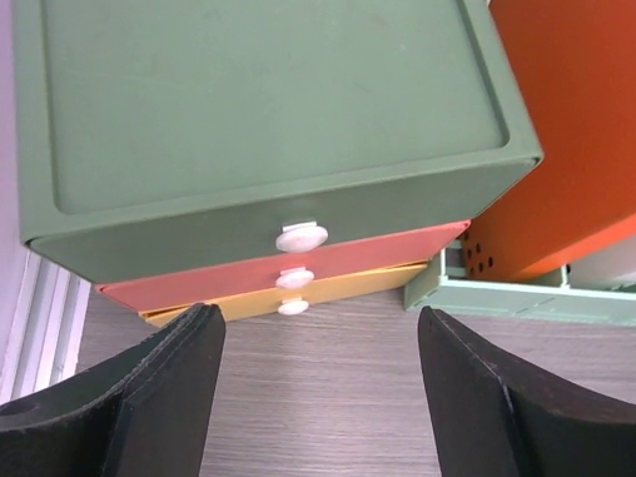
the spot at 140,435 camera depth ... 8.4 centimeters
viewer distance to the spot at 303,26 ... 19.4 centimeters
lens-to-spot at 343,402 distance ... 36.0 centimeters
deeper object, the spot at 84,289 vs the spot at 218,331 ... the spot at 84,289
